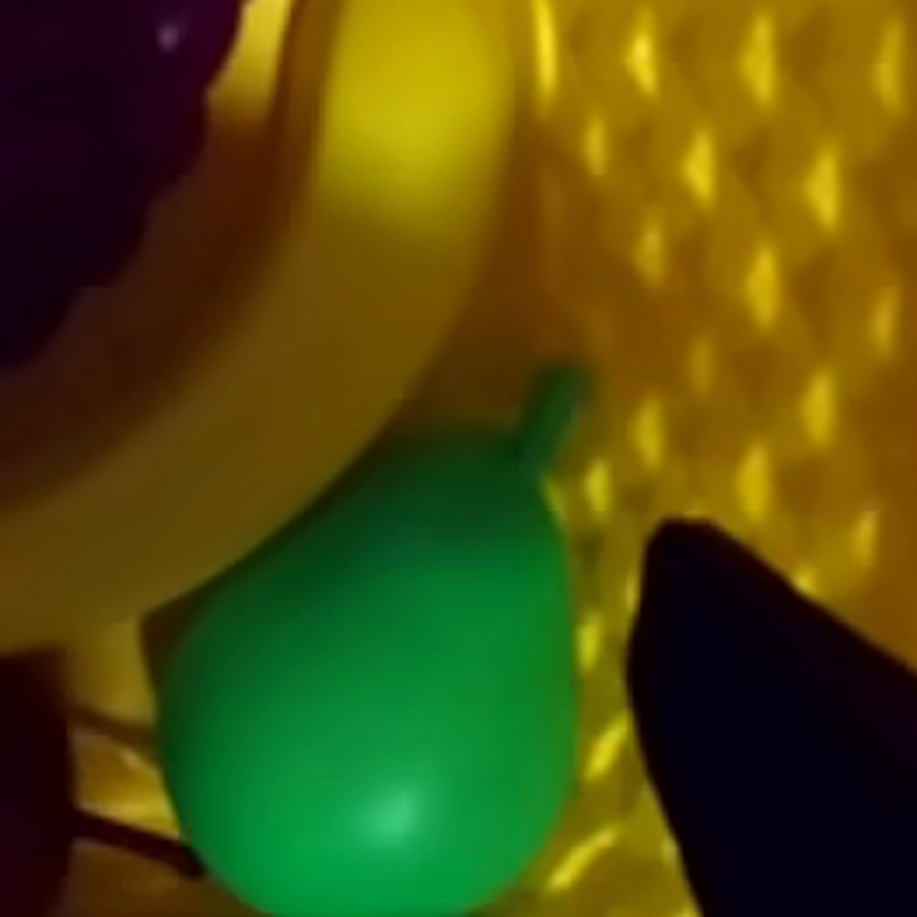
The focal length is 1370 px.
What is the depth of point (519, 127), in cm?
20.5
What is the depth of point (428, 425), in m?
0.20
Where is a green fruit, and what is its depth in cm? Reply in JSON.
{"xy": [369, 680], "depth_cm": 16.5}
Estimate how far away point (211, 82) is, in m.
0.18
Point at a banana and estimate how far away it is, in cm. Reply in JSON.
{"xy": [92, 537], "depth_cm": 18.6}
